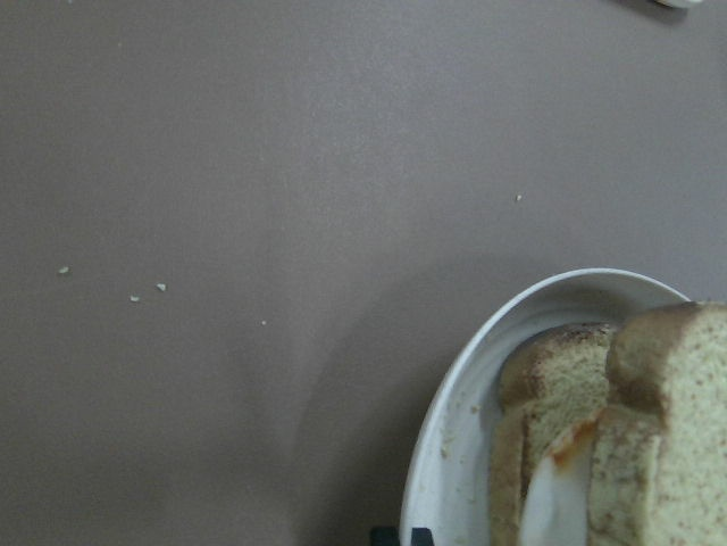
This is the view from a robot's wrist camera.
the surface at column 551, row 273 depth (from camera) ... 9.7 inches
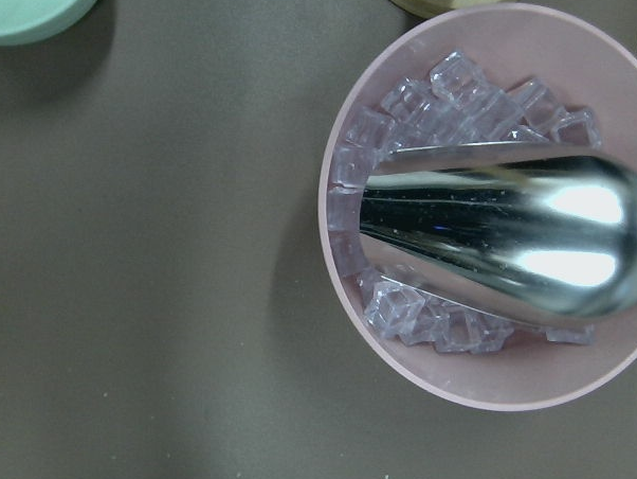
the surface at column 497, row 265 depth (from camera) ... 9.1 inches
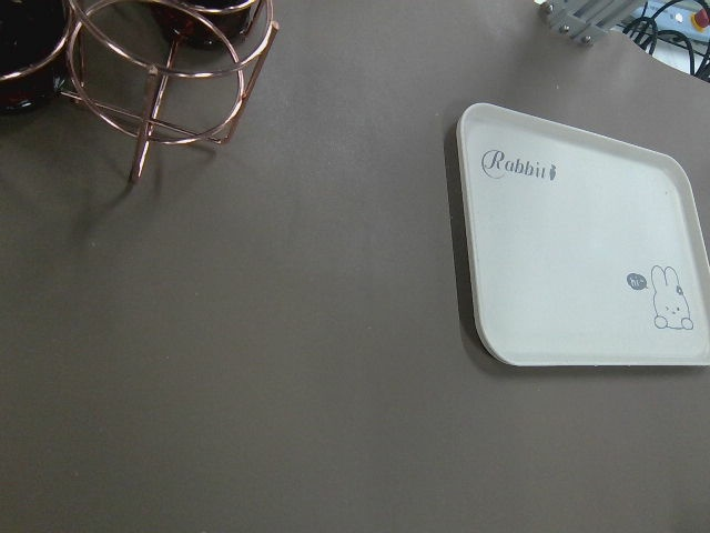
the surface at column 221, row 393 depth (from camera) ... 11.7 inches
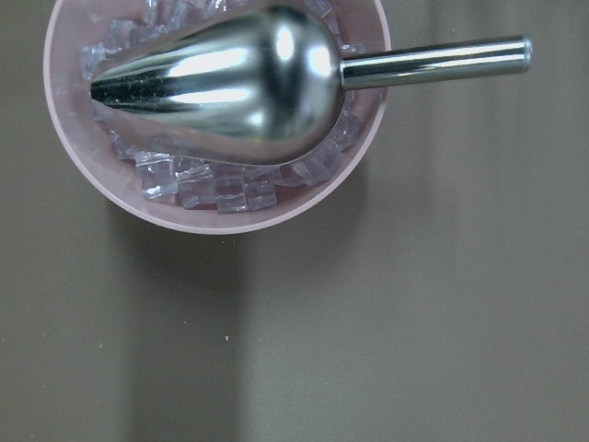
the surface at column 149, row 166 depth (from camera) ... 10.7 inches
